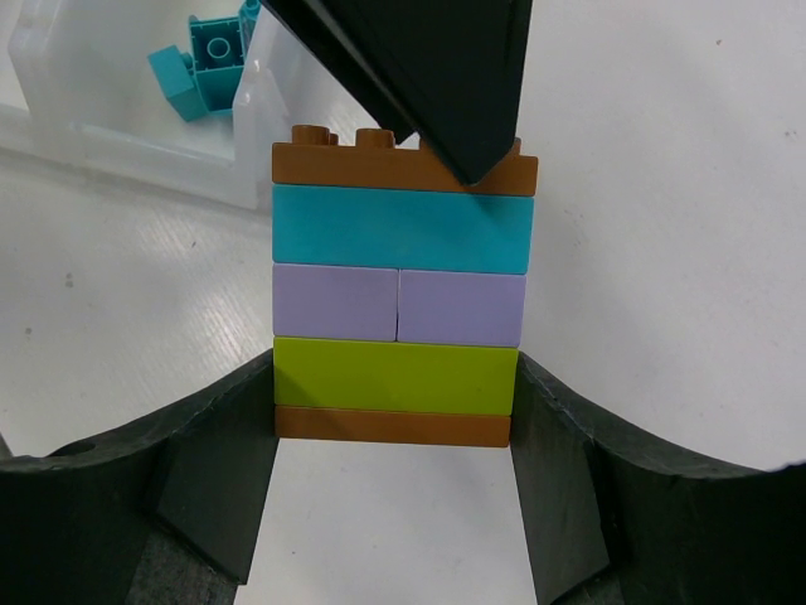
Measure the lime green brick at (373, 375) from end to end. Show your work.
Actual size ≈ 5.9 cm
Edges: (275, 371), (512, 382)
Size in the image = sqrt((512 - 275)^2 + (382 - 371)^2) = 237 px
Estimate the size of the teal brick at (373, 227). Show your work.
Actual size ≈ 5.9 cm
Edges: (273, 223), (531, 235)
Size in the image = sqrt((531 - 273)^2 + (235 - 223)^2) = 258 px
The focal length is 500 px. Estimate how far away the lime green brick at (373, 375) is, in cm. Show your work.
Depth = focal length * actual size / size in the image = 500 * 5.9 / 237 = 12.4 cm
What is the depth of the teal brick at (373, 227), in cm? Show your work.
Depth = focal length * actual size / size in the image = 500 * 5.9 / 258 = 11.4 cm
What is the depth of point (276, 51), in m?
0.269
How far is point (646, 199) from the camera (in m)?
0.330
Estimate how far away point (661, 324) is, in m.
0.321
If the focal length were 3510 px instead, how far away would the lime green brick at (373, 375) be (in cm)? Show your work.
Depth = focal length * actual size / size in the image = 3510 * 5.9 / 237 = 87.4 cm
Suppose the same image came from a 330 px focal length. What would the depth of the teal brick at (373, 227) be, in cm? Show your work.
Depth = focal length * actual size / size in the image = 330 * 5.9 / 258 = 7.5 cm
